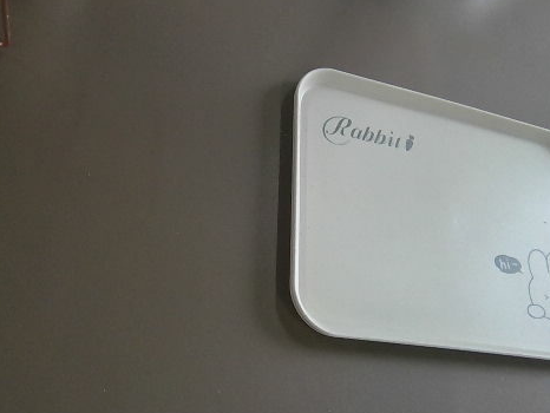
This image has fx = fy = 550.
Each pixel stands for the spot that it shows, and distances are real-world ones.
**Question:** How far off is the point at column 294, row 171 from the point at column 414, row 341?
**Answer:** ~152 millimetres

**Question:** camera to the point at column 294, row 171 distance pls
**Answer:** ~413 millimetres

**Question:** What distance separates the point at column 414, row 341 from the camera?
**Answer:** ~395 millimetres

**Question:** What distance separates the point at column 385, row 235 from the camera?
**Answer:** ~432 millimetres

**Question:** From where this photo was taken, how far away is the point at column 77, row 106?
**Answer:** ~376 millimetres

